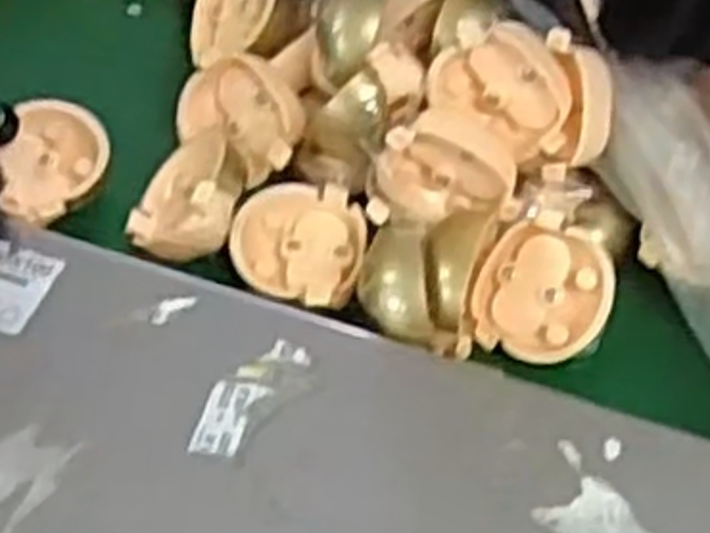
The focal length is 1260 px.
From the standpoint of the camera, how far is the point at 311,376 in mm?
404

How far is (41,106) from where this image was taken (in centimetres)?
48.1

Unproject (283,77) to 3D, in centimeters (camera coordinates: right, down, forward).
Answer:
(-2.7, -7.1, 48.5)

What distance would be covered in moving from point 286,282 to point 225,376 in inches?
2.23

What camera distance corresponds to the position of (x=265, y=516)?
0.377 metres

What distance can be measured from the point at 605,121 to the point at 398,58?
0.248ft

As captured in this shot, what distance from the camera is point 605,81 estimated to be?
43.7 cm

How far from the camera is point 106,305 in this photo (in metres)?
0.423

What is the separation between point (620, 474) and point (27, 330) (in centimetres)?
19.5

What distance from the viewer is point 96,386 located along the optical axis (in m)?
0.405

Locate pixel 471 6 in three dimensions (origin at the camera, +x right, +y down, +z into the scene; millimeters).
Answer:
(42, -94, 459)

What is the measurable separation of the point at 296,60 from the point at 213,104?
35 millimetres

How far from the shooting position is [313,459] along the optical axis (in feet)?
1.271

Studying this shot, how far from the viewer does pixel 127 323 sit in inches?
16.45

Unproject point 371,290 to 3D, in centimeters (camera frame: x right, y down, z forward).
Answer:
(0.6, 0.8, 42.1)

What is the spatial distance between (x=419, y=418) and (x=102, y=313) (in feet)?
0.362

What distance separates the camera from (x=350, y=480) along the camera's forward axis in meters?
0.382

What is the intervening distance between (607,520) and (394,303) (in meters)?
0.102
